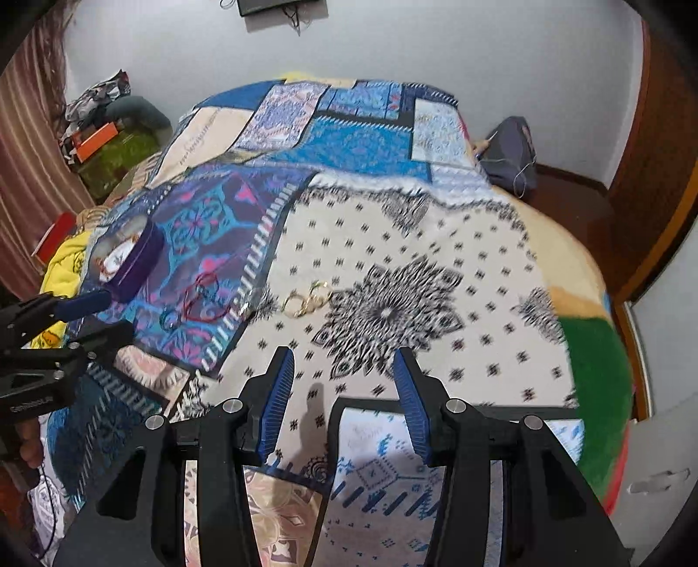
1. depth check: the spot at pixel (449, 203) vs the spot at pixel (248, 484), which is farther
spot at pixel (449, 203)
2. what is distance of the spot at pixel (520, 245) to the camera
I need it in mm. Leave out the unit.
176
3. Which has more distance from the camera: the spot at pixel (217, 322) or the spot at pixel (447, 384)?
spot at pixel (217, 322)
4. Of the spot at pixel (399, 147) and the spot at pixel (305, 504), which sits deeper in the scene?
spot at pixel (399, 147)
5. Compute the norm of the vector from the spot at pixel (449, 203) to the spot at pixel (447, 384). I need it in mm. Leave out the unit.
182
